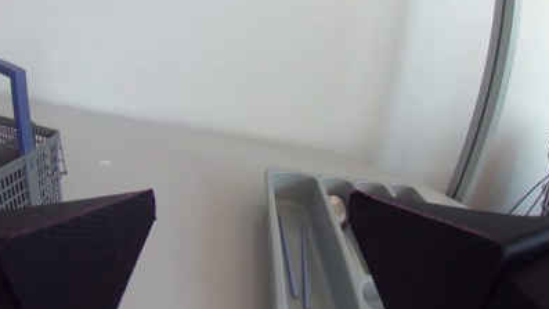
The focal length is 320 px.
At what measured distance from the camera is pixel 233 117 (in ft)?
2.630

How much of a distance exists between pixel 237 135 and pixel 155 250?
1.605ft

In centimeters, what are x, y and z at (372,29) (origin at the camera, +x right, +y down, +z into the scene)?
(26.0, -31.6, 74.3)

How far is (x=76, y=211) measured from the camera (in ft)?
0.195

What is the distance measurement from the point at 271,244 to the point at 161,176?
274 millimetres

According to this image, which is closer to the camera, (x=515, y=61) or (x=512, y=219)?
(x=512, y=219)

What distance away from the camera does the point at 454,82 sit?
0.815 metres

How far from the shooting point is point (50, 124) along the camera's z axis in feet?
1.992

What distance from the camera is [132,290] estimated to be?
0.947ft

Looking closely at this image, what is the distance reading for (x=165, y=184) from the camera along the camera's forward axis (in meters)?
0.510

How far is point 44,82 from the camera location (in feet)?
2.342

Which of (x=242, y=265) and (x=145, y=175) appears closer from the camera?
(x=242, y=265)

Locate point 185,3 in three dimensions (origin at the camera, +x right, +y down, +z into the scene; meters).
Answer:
(-0.215, -0.366, 0.683)

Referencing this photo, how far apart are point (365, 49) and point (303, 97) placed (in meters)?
0.209

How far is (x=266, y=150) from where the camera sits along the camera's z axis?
75.5 centimetres

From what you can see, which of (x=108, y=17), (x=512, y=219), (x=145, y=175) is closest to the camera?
(x=512, y=219)

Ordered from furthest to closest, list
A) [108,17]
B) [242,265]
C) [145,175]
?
[108,17] > [145,175] > [242,265]

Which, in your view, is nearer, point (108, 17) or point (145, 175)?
point (145, 175)

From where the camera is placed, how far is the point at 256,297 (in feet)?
1.074

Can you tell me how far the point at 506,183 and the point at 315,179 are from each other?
97.3cm

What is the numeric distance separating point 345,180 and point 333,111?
0.338 metres

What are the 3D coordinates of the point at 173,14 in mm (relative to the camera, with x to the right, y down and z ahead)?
(-248, -341, 691)

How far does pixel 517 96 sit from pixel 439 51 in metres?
0.406
